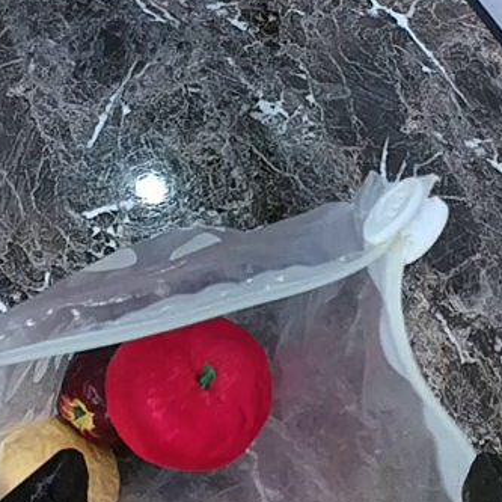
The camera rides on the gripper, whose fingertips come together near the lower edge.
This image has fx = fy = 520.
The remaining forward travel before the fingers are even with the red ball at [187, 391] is 3 inches.
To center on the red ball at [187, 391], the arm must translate left.
